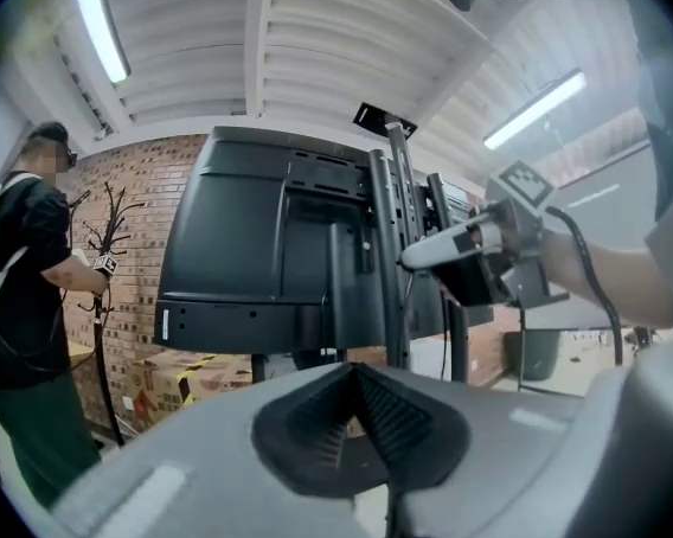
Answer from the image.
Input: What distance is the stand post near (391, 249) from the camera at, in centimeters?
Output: I'd estimate 35.4 cm.
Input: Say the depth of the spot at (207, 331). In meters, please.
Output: Estimated at 0.290 m.
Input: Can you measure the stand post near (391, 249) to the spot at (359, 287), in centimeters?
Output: The distance is about 11.8 cm.
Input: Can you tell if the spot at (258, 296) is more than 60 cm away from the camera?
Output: no
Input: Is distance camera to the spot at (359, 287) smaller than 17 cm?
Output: no
